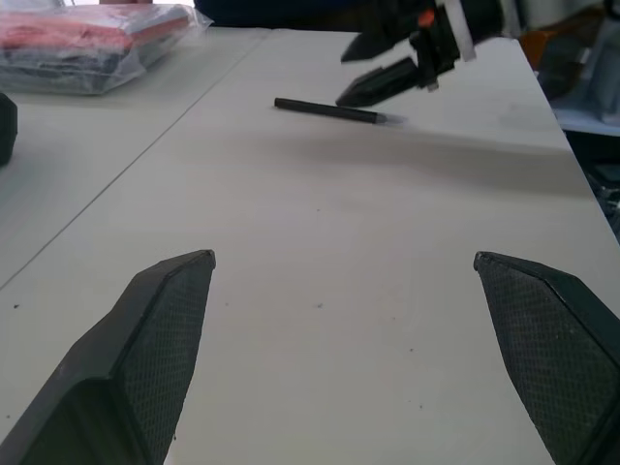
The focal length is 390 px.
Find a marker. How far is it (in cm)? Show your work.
Position in the image: (285, 104)
Endpoints: (274, 102), (398, 122)
Apparent span = √((398 − 274)² + (122 − 102)²) = 126 px
Physical span ≈ 13.6 cm
Depth = focal length × physical span ÷ apparent span = 390 × 13.6 ÷ 126 = 42.1 cm
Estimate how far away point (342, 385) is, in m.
0.184
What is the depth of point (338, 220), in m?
0.275
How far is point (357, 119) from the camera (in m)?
0.397
